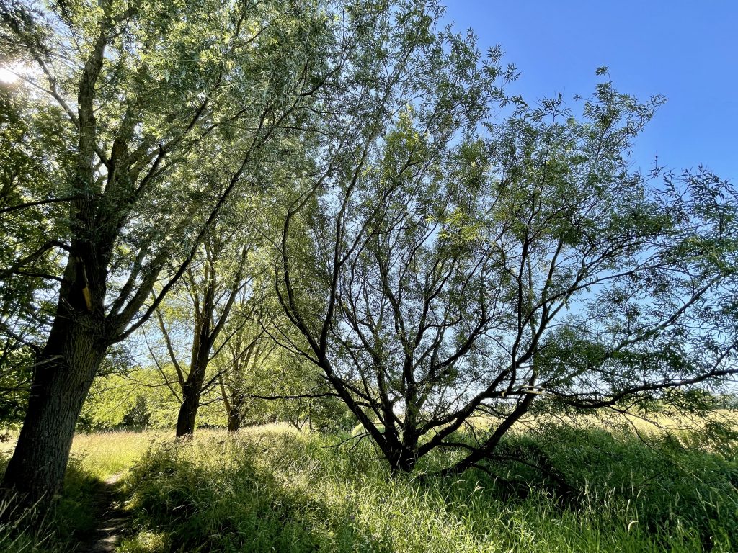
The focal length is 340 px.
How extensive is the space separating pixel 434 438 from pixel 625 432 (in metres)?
3.29

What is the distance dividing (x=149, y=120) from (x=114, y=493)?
8.00 meters

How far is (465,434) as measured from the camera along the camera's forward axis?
996cm

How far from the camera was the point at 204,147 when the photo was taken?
679cm

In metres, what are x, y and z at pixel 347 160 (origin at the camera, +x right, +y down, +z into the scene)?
(-0.41, -2.26, 6.72)

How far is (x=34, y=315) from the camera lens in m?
6.86

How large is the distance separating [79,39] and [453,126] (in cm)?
710

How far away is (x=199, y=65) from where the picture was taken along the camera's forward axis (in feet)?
14.8

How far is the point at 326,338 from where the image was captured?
280 inches

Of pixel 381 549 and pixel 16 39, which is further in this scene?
pixel 16 39

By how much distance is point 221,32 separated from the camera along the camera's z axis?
5.26 m

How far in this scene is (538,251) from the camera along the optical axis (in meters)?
6.97

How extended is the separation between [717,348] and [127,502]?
10354 mm

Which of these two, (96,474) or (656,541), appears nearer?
(656,541)

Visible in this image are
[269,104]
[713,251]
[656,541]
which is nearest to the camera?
[656,541]

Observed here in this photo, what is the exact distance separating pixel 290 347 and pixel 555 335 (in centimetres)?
597

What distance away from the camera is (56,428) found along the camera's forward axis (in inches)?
231

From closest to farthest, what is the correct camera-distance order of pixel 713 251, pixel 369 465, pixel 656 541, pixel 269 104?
1. pixel 656 541
2. pixel 713 251
3. pixel 269 104
4. pixel 369 465

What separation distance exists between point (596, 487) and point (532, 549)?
233 cm

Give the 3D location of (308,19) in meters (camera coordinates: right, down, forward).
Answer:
(-0.96, -4.10, 5.49)

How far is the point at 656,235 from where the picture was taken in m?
5.29

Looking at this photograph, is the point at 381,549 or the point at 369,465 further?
the point at 369,465

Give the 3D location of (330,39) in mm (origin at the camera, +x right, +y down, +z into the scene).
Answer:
(-625, -3850, 5582)
